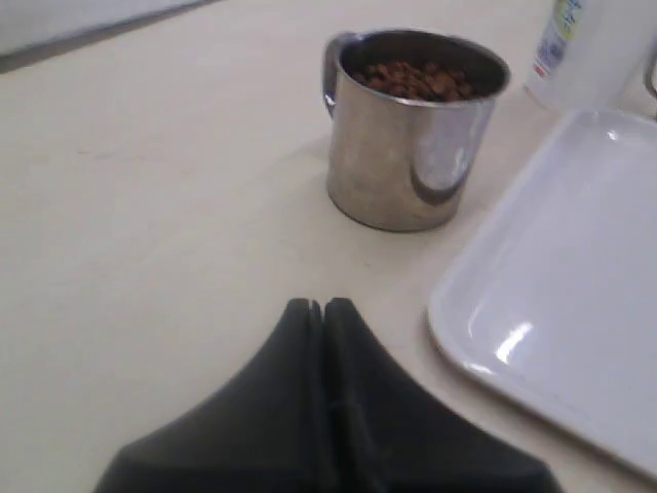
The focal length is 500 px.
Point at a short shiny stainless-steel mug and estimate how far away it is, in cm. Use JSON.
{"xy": [402, 153], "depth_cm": 22.9}
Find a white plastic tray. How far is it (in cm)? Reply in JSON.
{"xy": [544, 310], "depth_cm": 22.6}
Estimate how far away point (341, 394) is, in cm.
7.6
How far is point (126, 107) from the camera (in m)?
0.342
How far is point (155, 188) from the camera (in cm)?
27.8
